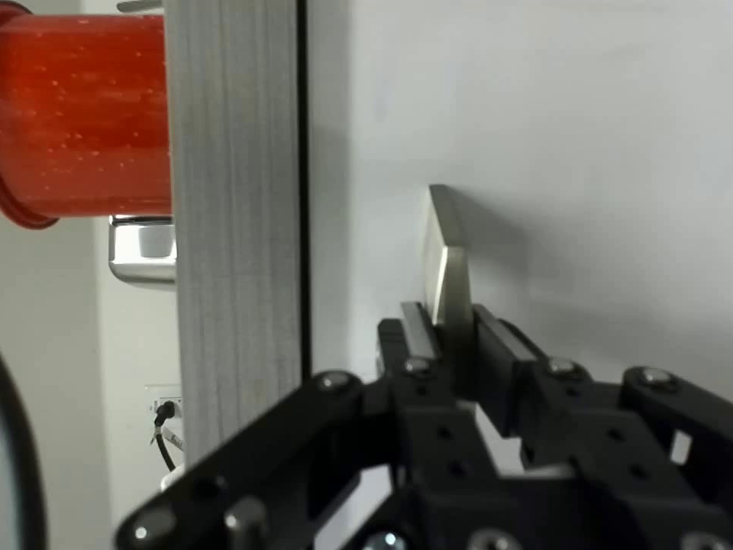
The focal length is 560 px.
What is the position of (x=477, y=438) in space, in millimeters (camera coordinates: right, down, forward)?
(19, 28, 97)

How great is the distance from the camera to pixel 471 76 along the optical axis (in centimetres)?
17.9

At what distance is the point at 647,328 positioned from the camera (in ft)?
0.61

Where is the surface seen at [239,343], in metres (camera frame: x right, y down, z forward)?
(-0.040, 0.021, 0.174)

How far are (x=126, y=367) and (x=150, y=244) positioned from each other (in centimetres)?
33.2

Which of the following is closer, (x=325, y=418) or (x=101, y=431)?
(x=325, y=418)

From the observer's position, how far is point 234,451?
0.10m

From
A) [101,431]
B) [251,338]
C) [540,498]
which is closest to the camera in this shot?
[540,498]

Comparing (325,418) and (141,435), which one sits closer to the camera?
(325,418)

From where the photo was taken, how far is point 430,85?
0.18 metres

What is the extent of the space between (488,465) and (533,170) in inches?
4.61

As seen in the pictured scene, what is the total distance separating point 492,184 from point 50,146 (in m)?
0.16

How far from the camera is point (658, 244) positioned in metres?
0.18

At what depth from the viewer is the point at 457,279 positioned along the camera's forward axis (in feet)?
0.51

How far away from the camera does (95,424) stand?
0.81 m

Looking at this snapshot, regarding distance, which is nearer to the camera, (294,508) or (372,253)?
(294,508)

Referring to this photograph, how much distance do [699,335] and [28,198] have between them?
242mm

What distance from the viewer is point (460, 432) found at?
98 millimetres

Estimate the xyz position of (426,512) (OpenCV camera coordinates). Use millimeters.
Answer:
(8, 34, 80)

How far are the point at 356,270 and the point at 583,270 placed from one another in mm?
74

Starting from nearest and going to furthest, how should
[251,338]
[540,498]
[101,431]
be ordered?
[540,498], [251,338], [101,431]

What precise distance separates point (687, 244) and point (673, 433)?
0.09 m

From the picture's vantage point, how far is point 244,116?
0.542ft
